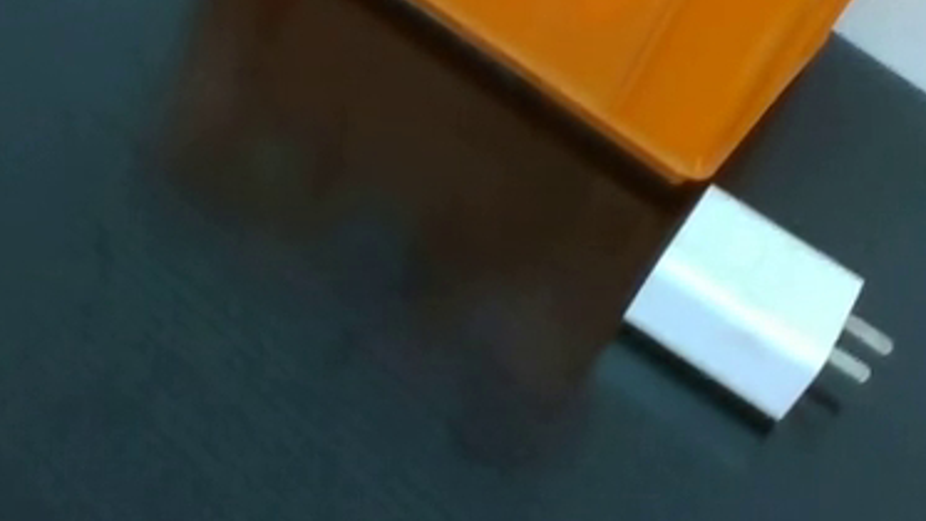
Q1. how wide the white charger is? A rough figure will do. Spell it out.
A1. five centimetres

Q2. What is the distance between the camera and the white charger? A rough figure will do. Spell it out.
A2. forty centimetres

